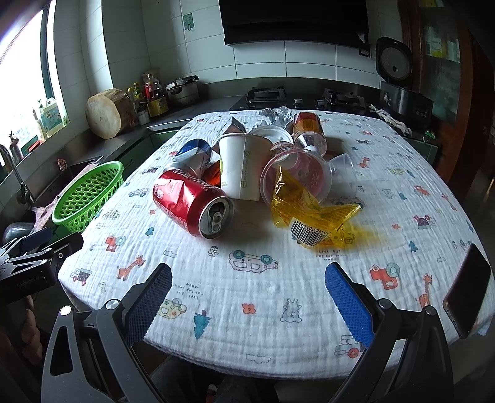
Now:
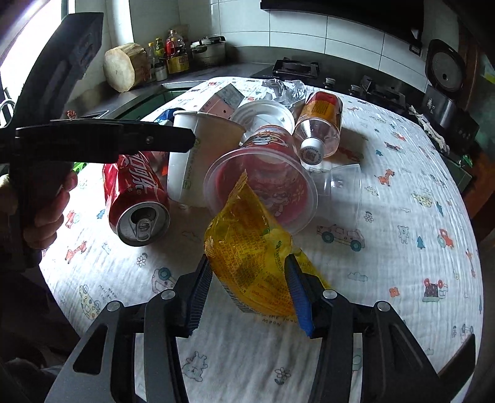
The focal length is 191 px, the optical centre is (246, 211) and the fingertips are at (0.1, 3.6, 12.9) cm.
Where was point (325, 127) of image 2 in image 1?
[316, 136]
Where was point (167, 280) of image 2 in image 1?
[243, 257]
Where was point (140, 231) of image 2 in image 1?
[214, 224]
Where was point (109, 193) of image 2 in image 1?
[175, 203]
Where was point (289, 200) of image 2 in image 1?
[309, 186]
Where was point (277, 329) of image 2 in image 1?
[335, 262]
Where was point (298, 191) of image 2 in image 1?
[314, 178]
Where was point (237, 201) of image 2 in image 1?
[284, 186]
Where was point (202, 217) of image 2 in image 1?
[254, 210]
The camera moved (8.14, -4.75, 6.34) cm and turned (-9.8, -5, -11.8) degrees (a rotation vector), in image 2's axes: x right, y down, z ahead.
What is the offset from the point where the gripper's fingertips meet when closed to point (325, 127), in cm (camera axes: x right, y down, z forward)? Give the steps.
In image 1: (316, 136)
Lens distortion: too large to triangulate
Estimated depth: about 21.0 cm
Right of the camera: about 10.0 cm
Down from the camera: about -10.6 cm
Offset = (right, down, depth) - fingertips = (10.0, -10.6, 21.0) - (0.1, 3.6, 12.9) = (9.9, -14.2, 8.1) cm
Between the fingers? no
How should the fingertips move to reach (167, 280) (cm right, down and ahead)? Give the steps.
In image 1: (243, 257)
Lens distortion: too large to triangulate
Estimated depth: about 15.7 cm
Right of the camera: about -7.3 cm
Down from the camera: about 6.3 cm
Offset = (right, down, depth) - fingertips = (-7.3, 6.3, 15.7) - (0.1, 3.6, 12.9) = (-7.4, 2.7, 2.8) cm
Between the fingers? no
